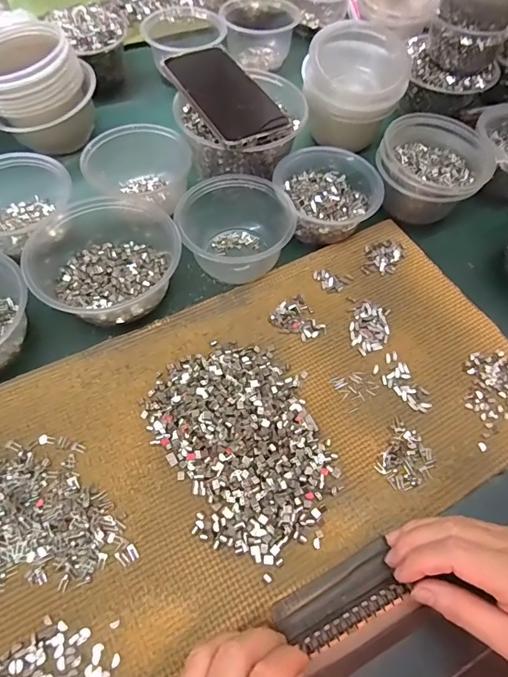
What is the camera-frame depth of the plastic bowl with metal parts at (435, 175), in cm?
47.2
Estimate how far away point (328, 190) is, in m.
0.44
